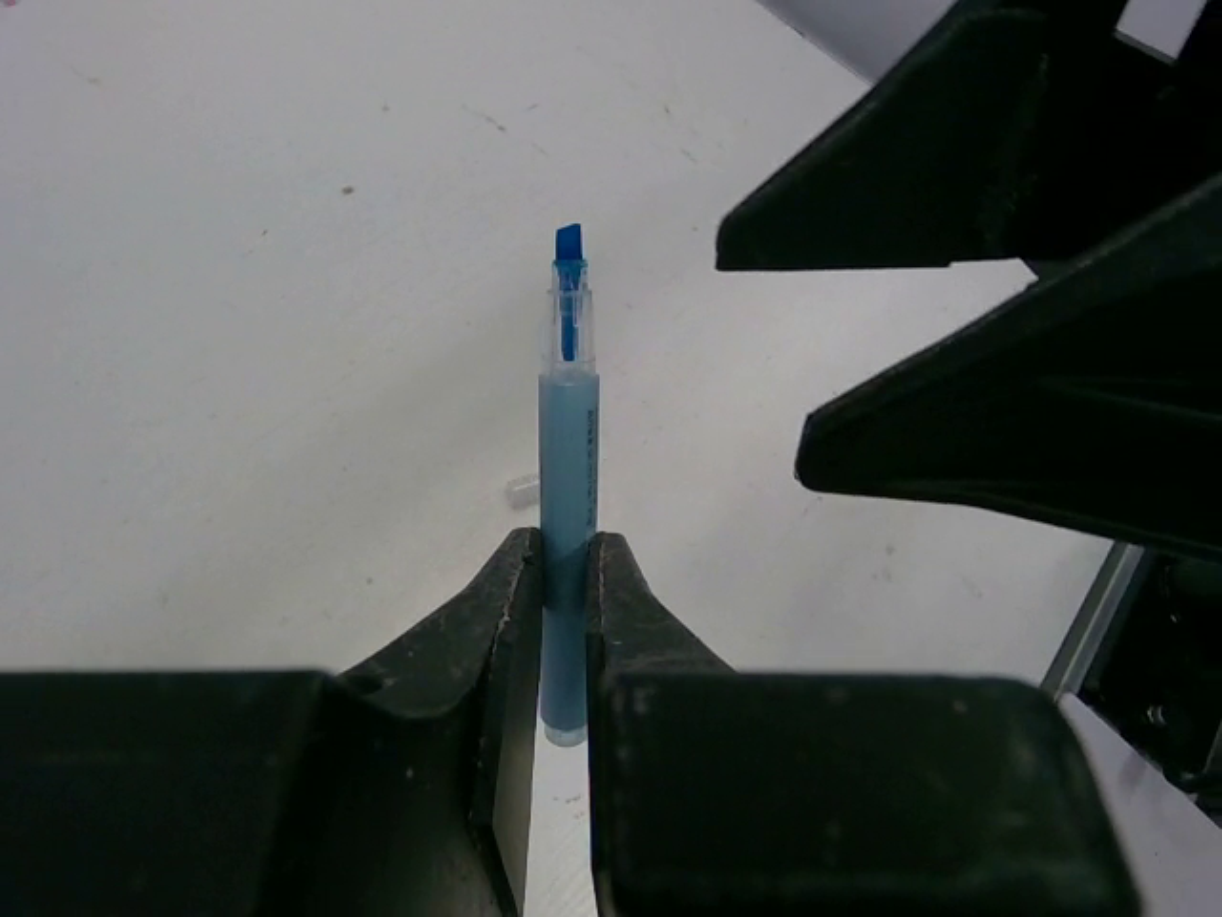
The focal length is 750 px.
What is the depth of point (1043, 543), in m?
0.44
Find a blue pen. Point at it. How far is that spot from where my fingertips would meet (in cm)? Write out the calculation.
Where the fingertips would meet: pixel (569, 550), depth: about 14.9 cm
Blue pen: pixel (566, 381), depth: about 13.2 cm
Ahead = object depth - fingertip depth = 13.2 - 14.9 = -1.7 cm
Right of the fingertips: about 0.0 cm
Down from the fingertips: about -3.2 cm
Straight-line distance = sqrt(ahead^2 + right^2 + down^2) = sqrt((-1.7)^2 + 0.0^2 + (-3.2)^2) = 3.6 cm
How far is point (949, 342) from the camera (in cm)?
11.0
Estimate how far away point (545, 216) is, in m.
0.47
